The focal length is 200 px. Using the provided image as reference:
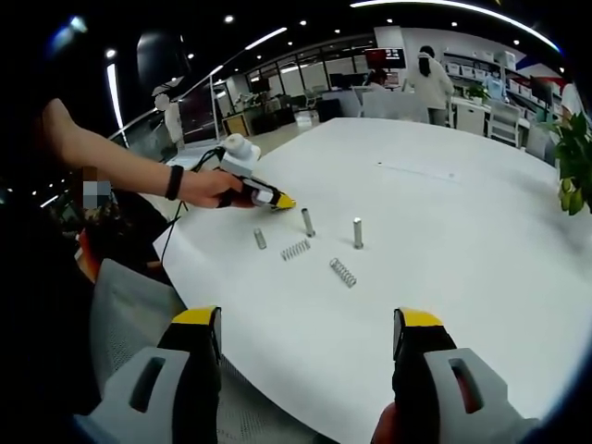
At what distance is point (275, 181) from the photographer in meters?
0.570

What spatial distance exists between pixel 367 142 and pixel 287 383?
74.5 centimetres

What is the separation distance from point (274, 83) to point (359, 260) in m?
6.330

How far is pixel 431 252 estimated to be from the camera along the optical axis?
26.7 cm

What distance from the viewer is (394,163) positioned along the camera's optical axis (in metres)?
0.506

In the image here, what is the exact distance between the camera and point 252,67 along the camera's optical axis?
4430 millimetres

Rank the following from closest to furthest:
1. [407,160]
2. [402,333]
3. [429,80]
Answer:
1. [402,333]
2. [407,160]
3. [429,80]

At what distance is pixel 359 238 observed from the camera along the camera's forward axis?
0.302 m

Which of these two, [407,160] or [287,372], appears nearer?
[287,372]

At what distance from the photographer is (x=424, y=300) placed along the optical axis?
216 mm

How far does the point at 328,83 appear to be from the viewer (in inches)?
178.96

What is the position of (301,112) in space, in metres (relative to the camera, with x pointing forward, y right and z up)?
(4.738, -0.066, 3.114)

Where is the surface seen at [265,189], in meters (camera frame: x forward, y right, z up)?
(0.379, -0.074, 0.073)

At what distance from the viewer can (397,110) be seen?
1.016m

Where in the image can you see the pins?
(309, 223)

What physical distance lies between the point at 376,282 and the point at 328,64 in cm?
620.1

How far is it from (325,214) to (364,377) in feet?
1.015

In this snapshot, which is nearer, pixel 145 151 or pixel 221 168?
pixel 221 168
